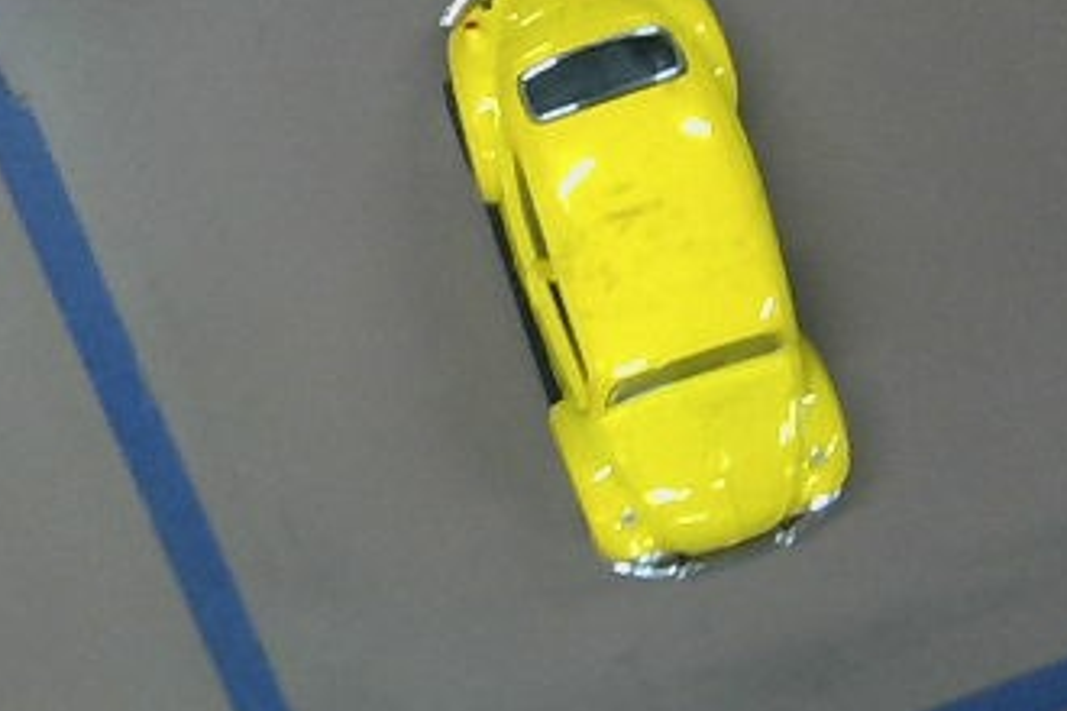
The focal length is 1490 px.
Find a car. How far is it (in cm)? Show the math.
Location: (651, 302)
Opposite edges: (519, 288), (772, 209)
Span in the image = √((772 − 519)² + (288 − 209)²) = 265 px
Actual span ≈ 4.4 cm
Distance from the camera = focal length × actual span / span in the image = 1490 × 4.4 / 265 = 24.7 cm
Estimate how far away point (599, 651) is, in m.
0.285
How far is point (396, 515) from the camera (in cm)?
28.2
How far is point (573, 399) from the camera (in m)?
0.259
